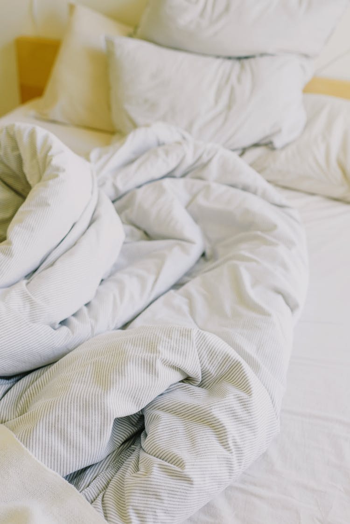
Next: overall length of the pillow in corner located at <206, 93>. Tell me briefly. I'd guess 0.62 meters.
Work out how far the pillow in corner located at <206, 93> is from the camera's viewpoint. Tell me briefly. Around 2.60 meters.
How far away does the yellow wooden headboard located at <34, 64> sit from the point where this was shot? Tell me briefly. Close to 3.28 meters.
